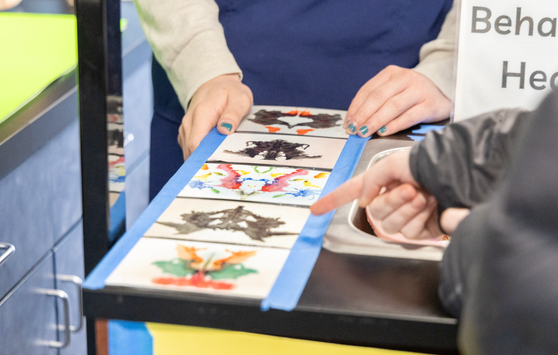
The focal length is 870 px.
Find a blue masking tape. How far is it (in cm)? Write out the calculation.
Pixel: (311, 235)
Edge pixels: (278, 307), (358, 137)
Apparent size = √((358 − 278)² + (307 − 137)²) = 188 px
True size ≈ 18.4 cm
Distance from the camera = focal length × true size / apparent size = 870 × 18.4 / 188 = 85.1 cm
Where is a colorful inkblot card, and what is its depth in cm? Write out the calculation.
Pixel: (200, 267)
Edge pixels: (117, 267), (281, 268)
Apparent size = √((281 − 117)² + (268 − 267)²) = 164 px
True size ≈ 15.4 cm
Distance from the camera = focal length × true size / apparent size = 870 × 15.4 / 164 = 81.7 cm
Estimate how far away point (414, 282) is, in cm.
79.4
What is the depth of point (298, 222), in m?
0.91
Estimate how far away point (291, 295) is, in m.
0.78
